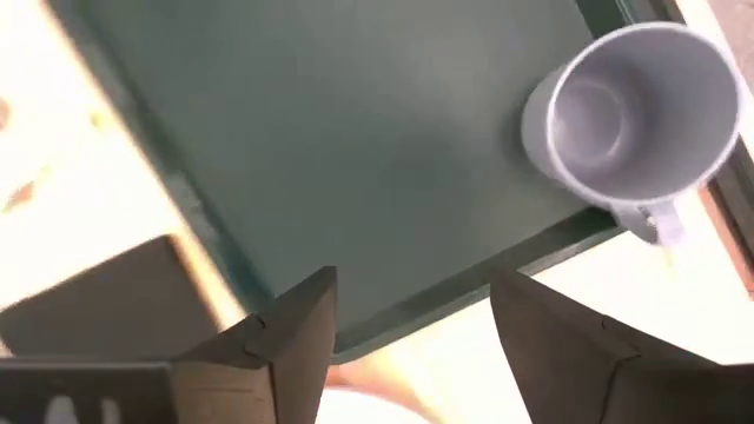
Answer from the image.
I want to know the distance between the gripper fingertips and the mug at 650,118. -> 0.233 m.
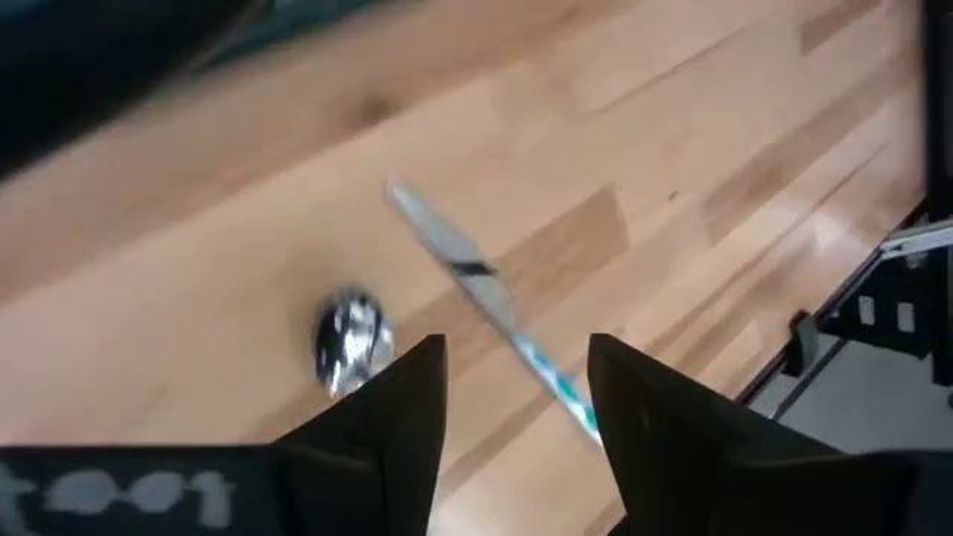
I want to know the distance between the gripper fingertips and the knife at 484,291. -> 0.166 m.
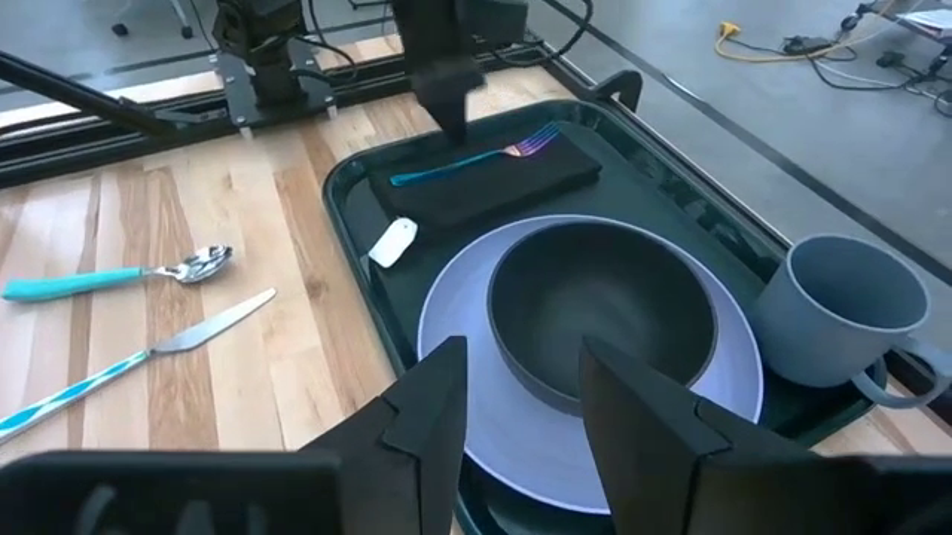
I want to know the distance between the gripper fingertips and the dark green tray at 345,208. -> 0.432 m.
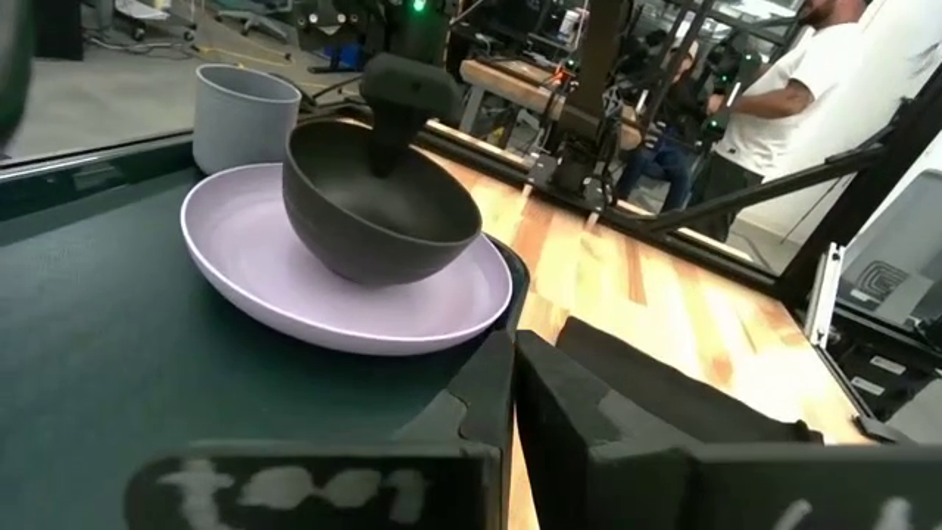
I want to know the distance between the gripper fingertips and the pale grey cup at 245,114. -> 0.385 m.
